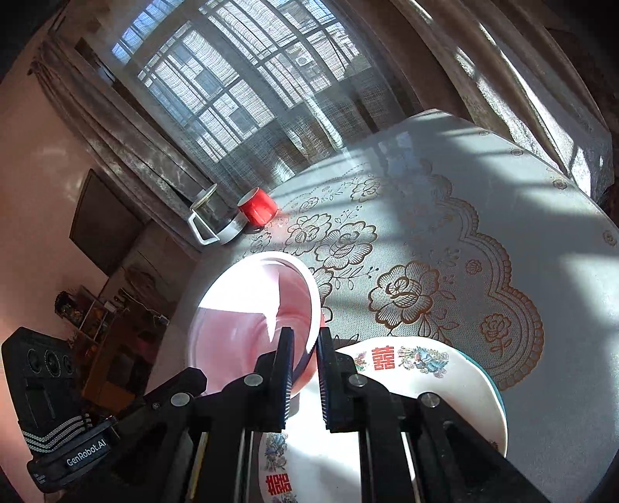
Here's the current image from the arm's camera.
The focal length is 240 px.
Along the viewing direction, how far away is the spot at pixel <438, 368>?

0.146 m

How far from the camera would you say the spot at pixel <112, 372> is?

1.932 m

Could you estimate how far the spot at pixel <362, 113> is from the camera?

0.824 m

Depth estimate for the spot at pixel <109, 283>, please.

1.815 m

